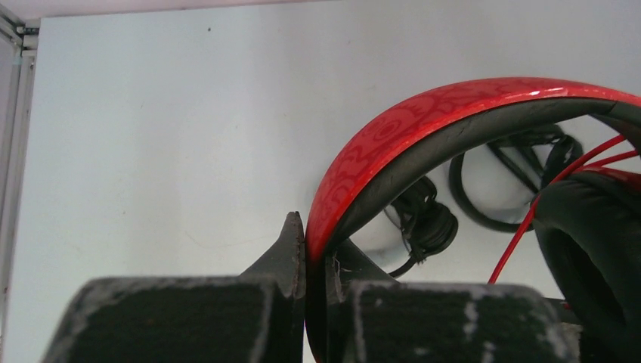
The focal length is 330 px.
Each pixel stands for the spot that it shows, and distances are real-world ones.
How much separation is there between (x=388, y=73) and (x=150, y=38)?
0.397 m

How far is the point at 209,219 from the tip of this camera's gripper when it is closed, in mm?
352

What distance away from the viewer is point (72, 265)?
1.439ft

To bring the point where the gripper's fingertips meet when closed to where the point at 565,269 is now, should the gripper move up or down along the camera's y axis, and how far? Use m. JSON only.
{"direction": "down", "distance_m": 0.021}

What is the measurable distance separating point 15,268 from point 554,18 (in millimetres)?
934

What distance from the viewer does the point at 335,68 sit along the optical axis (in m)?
0.531

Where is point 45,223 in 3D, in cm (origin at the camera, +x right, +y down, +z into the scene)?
(-38.8, 5.8, 45.1)

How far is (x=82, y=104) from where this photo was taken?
496 millimetres

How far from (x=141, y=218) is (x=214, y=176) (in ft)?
0.379

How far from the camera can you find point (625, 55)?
1.841ft

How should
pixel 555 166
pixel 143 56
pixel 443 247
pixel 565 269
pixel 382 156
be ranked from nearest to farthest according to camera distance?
1. pixel 382 156
2. pixel 565 269
3. pixel 443 247
4. pixel 555 166
5. pixel 143 56

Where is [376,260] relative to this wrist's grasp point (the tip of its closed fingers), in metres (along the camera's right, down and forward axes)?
(0.078, 0.093, 0.308)

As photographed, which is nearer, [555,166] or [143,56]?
[555,166]

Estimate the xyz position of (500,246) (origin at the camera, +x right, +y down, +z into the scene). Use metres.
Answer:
(0.259, 0.094, 0.470)

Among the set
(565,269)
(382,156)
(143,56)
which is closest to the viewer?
(382,156)

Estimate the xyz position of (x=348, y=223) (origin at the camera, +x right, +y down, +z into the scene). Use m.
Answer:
(0.008, 0.012, 0.097)

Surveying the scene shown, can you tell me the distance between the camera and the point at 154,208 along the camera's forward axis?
0.462m

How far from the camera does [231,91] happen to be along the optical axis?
20.17 inches

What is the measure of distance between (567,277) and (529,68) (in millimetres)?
526

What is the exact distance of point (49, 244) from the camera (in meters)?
0.444

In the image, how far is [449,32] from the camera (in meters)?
0.557

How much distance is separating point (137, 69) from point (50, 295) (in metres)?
0.349

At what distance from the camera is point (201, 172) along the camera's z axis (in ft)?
1.568

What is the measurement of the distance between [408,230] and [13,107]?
637 millimetres

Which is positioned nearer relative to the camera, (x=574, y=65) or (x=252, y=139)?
(x=252, y=139)

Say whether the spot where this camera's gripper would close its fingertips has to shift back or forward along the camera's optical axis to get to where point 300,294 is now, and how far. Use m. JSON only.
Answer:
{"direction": "back", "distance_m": 0.073}

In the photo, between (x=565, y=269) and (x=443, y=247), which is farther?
(x=443, y=247)
